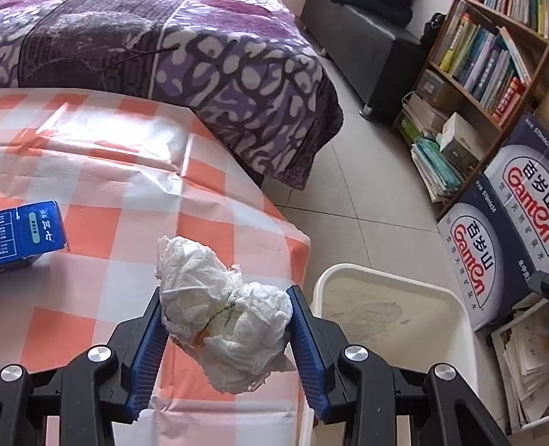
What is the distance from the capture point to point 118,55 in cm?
38.6

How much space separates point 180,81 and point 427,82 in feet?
3.09

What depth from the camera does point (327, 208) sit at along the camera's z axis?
2.545 ft

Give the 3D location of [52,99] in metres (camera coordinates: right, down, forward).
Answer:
(-0.327, -0.190, 0.346)

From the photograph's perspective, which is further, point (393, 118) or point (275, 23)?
point (393, 118)

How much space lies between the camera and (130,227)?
0.26 metres

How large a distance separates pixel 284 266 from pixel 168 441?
187mm

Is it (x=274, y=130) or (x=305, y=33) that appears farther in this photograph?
(x=305, y=33)

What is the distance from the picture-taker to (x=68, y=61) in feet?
1.20

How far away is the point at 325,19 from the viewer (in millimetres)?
1553

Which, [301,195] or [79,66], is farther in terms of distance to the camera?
[301,195]

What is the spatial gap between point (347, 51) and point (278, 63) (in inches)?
42.20

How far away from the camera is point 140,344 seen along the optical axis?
0.08 m

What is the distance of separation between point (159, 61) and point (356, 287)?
0.43m

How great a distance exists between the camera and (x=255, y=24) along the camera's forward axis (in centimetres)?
51.6

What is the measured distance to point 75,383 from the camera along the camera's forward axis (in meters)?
0.06

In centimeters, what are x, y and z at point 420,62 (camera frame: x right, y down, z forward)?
(58.2, -60.1, 96.9)
